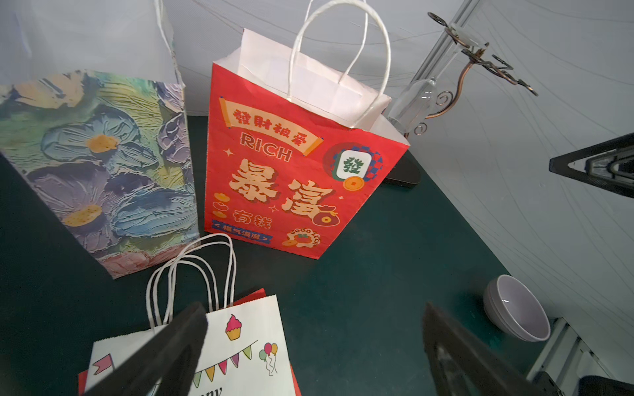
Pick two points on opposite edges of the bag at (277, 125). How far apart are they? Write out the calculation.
Real size ≈ 20.1 cm
Opposite edges: (208, 123), (397, 131)
Size in the image = √((397 − 208)² + (131 − 123)²) = 189 px
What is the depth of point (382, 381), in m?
0.334
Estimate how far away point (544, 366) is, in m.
0.450
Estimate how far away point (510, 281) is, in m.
0.480
